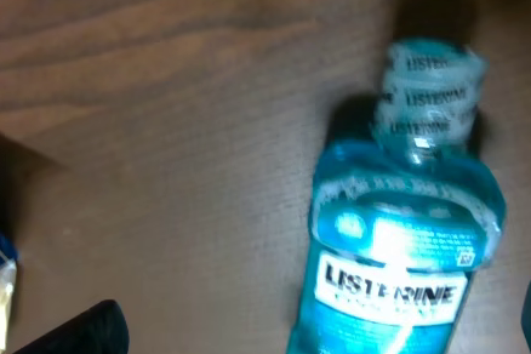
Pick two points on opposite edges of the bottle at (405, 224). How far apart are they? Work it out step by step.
True span ≈ 6.7 cm
Opposite edges: (311, 210), (499, 239)
Span in pixels = √((499 - 311)² + (239 - 210)²) = 190 px
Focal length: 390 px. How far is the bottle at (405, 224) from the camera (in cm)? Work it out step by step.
Depth = focal length · true span / span in pixels = 390 · 6.7 / 190 = 13.8 cm
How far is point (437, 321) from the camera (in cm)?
15.6
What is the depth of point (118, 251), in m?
0.210
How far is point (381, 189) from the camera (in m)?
0.134
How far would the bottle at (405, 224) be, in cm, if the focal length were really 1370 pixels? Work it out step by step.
Depth = focal length · true span / span in pixels = 1370 · 6.7 / 190 = 48.3 cm
